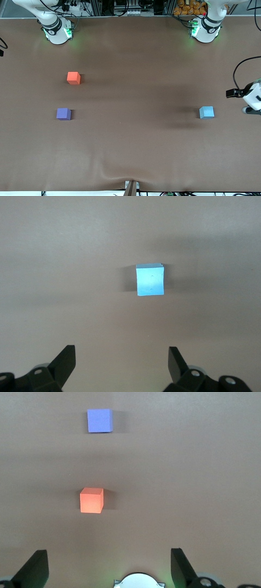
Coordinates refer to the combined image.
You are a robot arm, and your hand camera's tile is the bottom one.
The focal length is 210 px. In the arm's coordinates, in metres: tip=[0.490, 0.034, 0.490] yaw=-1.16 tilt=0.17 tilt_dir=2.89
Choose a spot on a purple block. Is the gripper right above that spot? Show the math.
Purple block: pixel (99, 420)
Spot straight below the gripper: (134, 456)
Gap right in the picture ≈ -0.092 m
Gap up in the picture ≈ 0.105 m
Picture right, in the arm's axes = (cos(yaw), sin(yaw)) = (cos(-1.16), sin(-1.16)) = (0.399, -0.917)
Picture up, in the arm's axes = (-sin(yaw), cos(yaw)) = (0.917, 0.399)
Move = gap right · picture right + gap up · picture up = -0.092 · (0.399, -0.917) + 0.105 · (0.917, 0.399) = (0.060, 0.126) m
New position = tip + move = (0.490, 0.034) + (0.060, 0.126) = (0.550, 0.160) m
Length of the move = √(0.060² + 0.126²) = 0.140 m
Lined up (within 0.02 m)? 0.140 ≥ 0.02, so no
